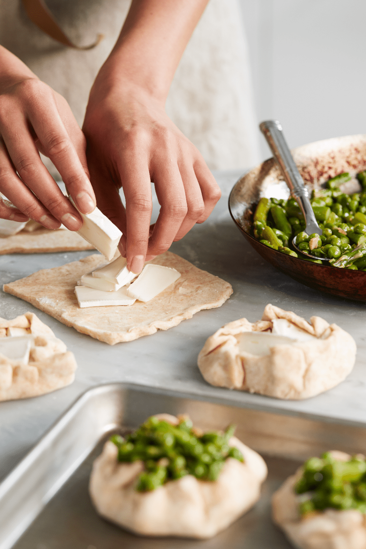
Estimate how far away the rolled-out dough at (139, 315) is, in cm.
74.8
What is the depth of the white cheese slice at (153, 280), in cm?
76.6
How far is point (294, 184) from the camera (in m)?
0.830
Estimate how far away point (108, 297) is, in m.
0.747
